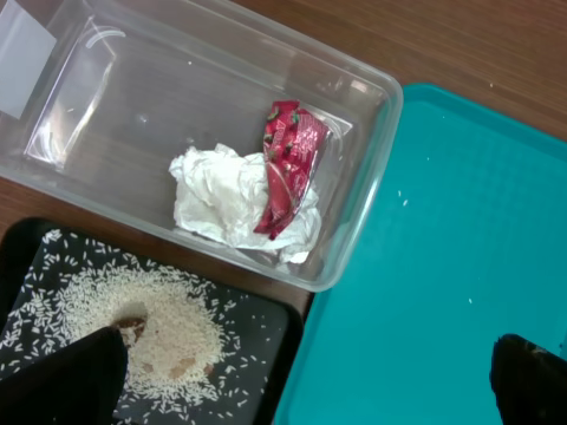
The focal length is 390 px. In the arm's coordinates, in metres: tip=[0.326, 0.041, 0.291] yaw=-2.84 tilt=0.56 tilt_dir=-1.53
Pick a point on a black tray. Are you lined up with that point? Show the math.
Black tray: at (21, 249)
Spot straight below the gripper: (265, 275)
Gap right in the image ≈ -0.221 m
Gap up in the image ≈ 0.020 m
Image right, in the arm's axes = (cos(yaw), sin(yaw)) = (cos(-2.84), sin(-2.84)) = (-0.955, -0.297)
Image up, in the arm's axes = (-sin(yaw), cos(yaw)) = (0.297, -0.955)
Move = gap right × image right + gap up × image up = -0.221 × (-0.955, -0.297) + 0.020 × (0.297, -0.955) = (0.217, 0.047) m
Goal = tip + move = (0.326, 0.041) + (0.217, 0.047) = (0.543, 0.088) m
Distance to move = √(0.217² + 0.047²) = 0.222 m
Lined up (within 0.02 m)? 0.222 ≥ 0.02, so no
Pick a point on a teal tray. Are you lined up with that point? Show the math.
Teal tray: at (478, 265)
Spot straight below the gripper: (265, 275)
Gap right in the image ≈ 0.234 m
Gap up in the image ≈ 0.006 m
Image right, in the arm's axes = (cos(yaw), sin(yaw)) = (cos(-2.84), sin(-2.84)) = (-0.955, -0.297)
Image up, in the arm's axes = (-sin(yaw), cos(yaw)) = (0.297, -0.955)
Move = gap right × image right + gap up × image up = 0.234 × (-0.955, -0.297) + 0.006 × (0.297, -0.955) = (-0.222, -0.075) m
Goal = tip + move = (0.326, 0.041) + (-0.222, -0.075) = (0.104, -0.034) m
Distance to move = √((-0.222)² + (-0.075)²) = 0.234 m
Lined up (within 0.02 m)? 0.234 ≥ 0.02, so no
